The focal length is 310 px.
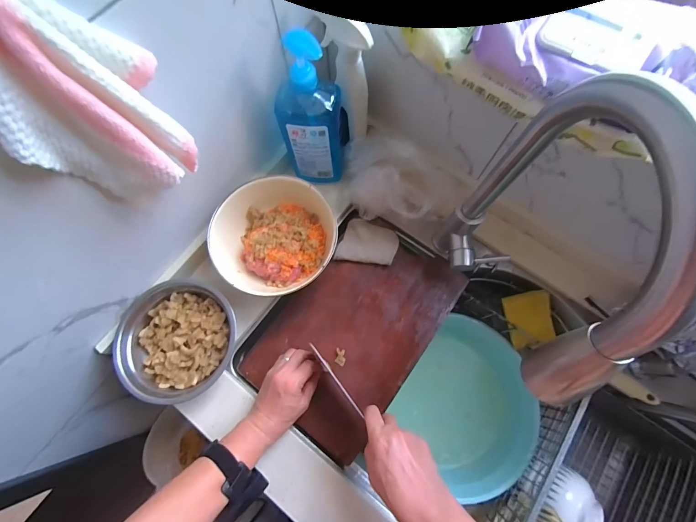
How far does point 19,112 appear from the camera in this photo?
0.767 ft

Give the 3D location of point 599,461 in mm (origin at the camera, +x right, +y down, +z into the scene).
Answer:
(491, 392, 603)

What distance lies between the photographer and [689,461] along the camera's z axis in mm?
529

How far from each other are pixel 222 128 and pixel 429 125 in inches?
12.88

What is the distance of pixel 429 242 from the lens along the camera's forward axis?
1.910 feet

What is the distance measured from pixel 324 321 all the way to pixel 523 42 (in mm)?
455

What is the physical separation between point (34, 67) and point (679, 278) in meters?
0.433

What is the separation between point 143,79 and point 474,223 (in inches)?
17.05

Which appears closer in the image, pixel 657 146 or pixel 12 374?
pixel 657 146

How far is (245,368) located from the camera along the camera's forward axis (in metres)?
0.524

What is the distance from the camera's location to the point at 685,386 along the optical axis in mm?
519

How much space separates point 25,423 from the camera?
1.514ft

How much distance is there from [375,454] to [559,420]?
1.249ft

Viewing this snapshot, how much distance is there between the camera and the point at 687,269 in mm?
164

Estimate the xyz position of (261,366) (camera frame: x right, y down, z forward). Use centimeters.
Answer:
(-14.9, 18.1, 52.7)

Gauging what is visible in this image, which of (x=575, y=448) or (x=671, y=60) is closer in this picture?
(x=671, y=60)

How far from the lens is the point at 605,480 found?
1.939 ft

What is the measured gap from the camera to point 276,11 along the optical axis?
1.315ft

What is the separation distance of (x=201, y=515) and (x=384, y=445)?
0.213 meters

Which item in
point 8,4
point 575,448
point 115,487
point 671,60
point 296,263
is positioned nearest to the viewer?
point 8,4

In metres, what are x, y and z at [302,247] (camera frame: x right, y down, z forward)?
(-0.078, -0.024, 0.522)

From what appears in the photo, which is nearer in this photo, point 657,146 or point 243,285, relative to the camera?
point 657,146

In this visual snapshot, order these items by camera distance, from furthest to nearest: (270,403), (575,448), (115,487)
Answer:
(115,487) → (575,448) → (270,403)
